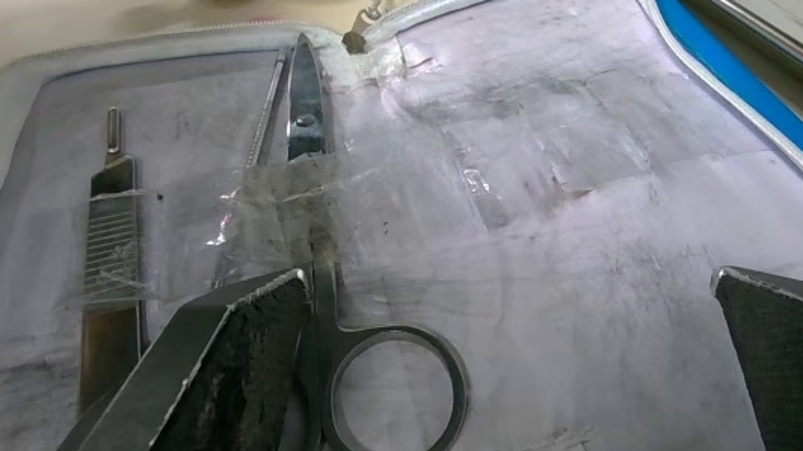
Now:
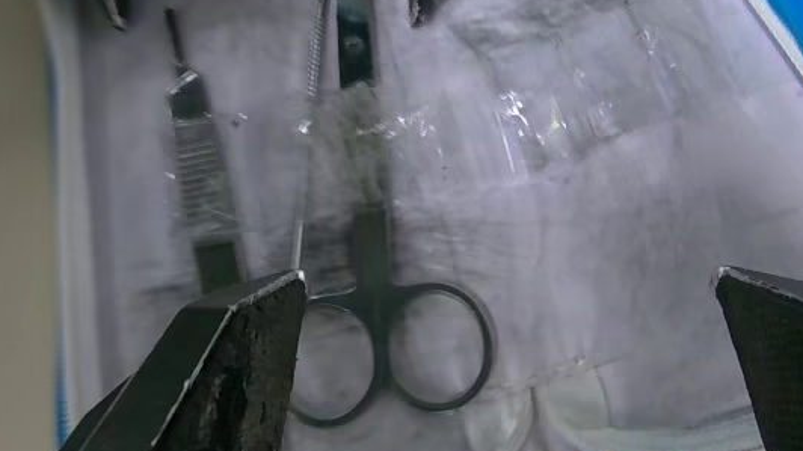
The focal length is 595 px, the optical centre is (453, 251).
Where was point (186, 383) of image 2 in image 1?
on the gripper
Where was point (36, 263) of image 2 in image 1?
out of view
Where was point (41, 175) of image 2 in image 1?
out of view
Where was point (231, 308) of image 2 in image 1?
on the gripper
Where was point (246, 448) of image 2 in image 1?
on the gripper
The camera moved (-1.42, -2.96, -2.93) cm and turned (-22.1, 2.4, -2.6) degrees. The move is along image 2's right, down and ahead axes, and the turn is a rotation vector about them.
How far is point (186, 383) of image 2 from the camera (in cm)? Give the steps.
Match in image 1: it moves with the camera, so can't triangulate
Estimated depth ≈ 6.0 cm
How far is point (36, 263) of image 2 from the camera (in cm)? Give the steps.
Match in image 1: out of view, so can't triangulate
Estimated depth ≈ 12.4 cm
